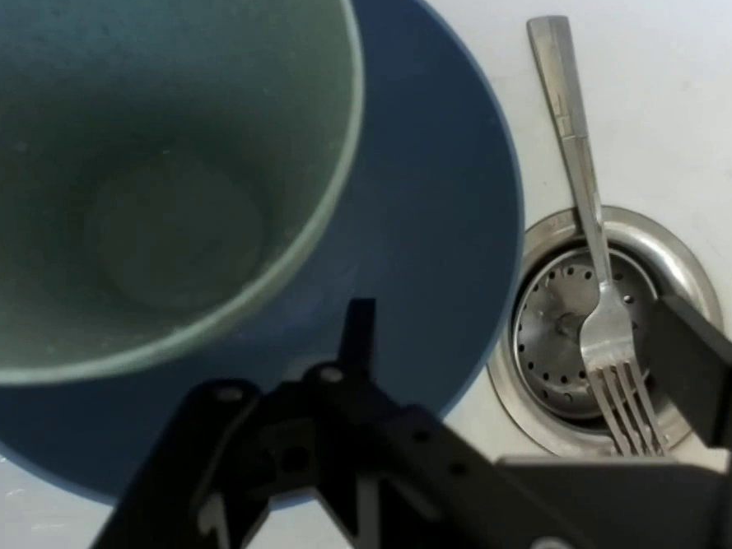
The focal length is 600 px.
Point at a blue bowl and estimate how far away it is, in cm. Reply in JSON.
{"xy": [420, 247], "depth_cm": 22.1}
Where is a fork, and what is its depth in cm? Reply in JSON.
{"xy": [603, 336], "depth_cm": 27.1}
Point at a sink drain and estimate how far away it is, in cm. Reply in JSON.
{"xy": [537, 373], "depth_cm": 26.5}
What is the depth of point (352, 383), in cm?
11.5
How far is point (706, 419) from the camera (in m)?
0.135
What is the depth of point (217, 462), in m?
0.093
